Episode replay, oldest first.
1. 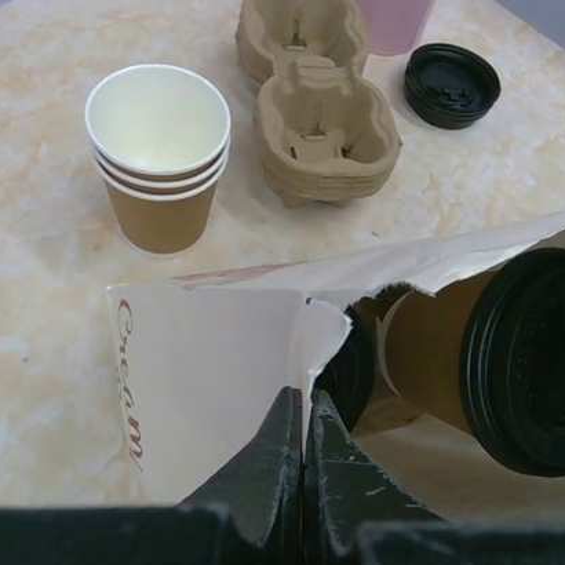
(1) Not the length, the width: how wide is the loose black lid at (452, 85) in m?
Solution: ~0.091 m.
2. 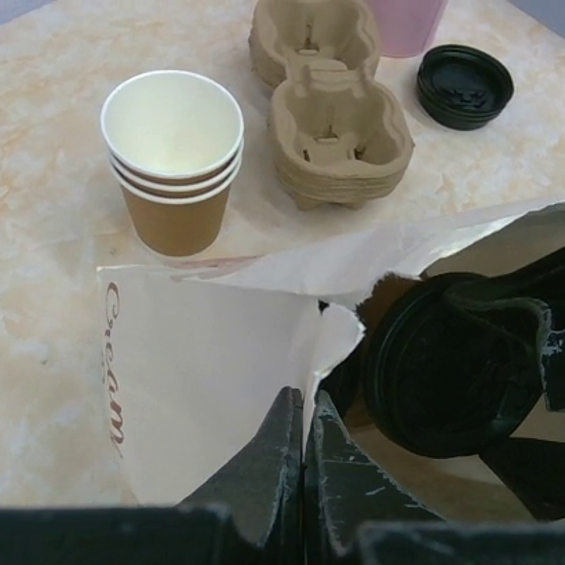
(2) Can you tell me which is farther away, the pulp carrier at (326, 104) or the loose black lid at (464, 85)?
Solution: The loose black lid.
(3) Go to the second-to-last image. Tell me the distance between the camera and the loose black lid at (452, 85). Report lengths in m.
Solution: ~0.583 m.
